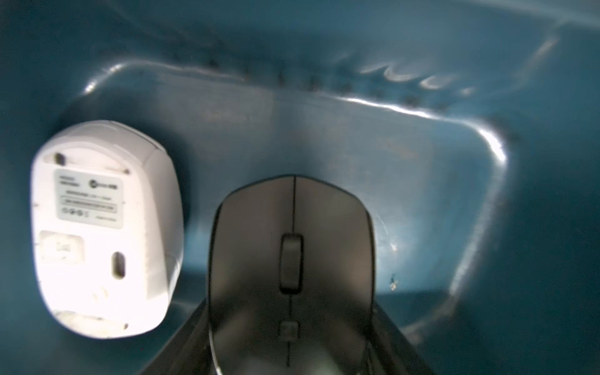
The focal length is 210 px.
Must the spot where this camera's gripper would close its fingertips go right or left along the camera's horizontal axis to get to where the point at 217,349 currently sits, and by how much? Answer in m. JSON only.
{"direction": "left", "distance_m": 0.024}

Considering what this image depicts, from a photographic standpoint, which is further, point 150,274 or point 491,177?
point 491,177

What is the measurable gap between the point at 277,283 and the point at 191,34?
0.305 ft

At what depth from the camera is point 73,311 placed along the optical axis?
90 millimetres

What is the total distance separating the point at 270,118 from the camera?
0.097m

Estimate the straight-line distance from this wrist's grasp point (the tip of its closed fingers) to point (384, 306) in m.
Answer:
0.072

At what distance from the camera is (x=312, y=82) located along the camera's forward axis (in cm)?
9.2

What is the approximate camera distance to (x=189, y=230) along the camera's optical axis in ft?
0.371

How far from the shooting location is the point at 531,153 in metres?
0.097

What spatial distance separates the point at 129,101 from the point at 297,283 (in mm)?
102

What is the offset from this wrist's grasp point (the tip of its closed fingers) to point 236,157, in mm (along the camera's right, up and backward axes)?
(-26, 62, -7)

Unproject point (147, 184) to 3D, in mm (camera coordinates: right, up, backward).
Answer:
(-57, -1, -83)

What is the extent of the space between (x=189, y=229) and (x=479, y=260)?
0.165 meters

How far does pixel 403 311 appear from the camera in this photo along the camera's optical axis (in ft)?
0.435

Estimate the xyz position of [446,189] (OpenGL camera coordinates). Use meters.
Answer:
(0.081, -0.004, -0.109)

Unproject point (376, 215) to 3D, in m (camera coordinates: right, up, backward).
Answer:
(0.046, -0.017, -0.112)

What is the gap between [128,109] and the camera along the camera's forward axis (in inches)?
3.76

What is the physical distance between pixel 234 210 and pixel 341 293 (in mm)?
43

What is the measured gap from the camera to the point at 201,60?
0.293ft

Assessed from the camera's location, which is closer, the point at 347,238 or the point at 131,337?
the point at 347,238

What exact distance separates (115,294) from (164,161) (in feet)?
0.184

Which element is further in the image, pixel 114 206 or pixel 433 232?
pixel 433 232

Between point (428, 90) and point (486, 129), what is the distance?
38 millimetres

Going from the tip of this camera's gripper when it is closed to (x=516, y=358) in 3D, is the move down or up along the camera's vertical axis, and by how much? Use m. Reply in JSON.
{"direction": "down", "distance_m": 0.029}

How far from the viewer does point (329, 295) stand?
68mm
